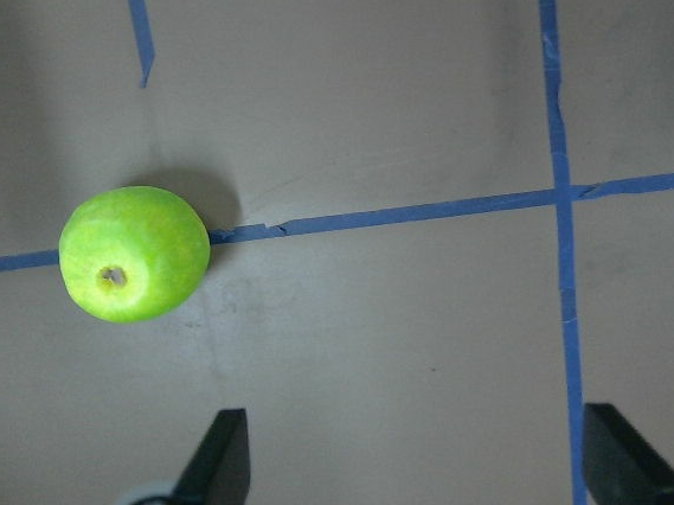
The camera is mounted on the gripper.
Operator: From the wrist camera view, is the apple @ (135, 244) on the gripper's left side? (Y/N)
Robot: Y
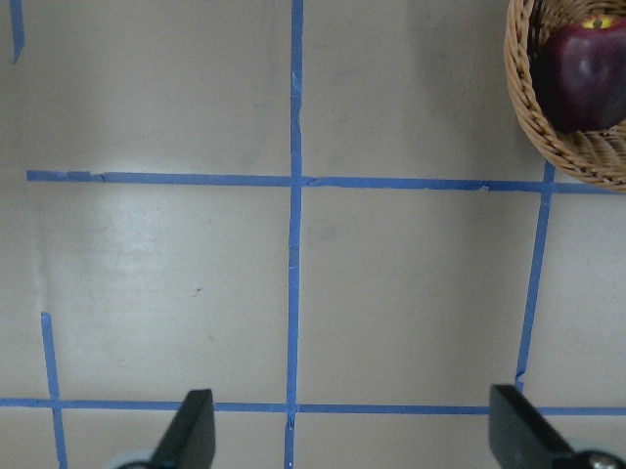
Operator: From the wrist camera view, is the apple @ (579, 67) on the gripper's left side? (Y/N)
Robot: N
